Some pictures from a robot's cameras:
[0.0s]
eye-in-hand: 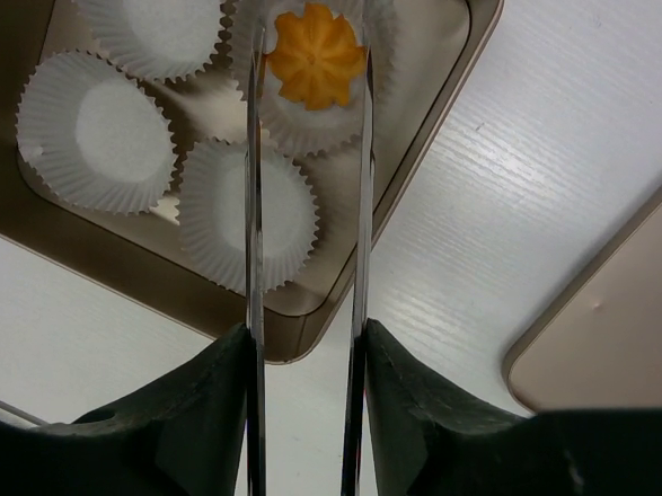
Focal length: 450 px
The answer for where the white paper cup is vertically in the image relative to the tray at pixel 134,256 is up.
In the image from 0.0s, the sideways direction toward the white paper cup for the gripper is left.
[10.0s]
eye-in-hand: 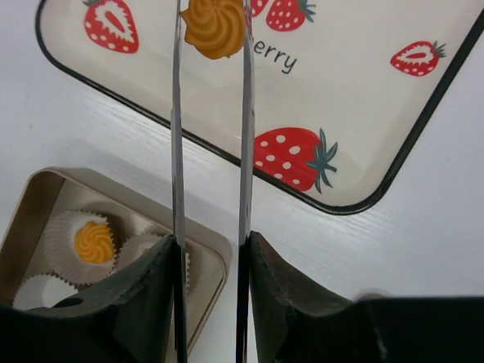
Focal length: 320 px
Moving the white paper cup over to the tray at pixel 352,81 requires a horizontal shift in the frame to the right.
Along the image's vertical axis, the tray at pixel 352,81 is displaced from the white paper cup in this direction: up.
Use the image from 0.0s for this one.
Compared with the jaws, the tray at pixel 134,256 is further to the left in the image.
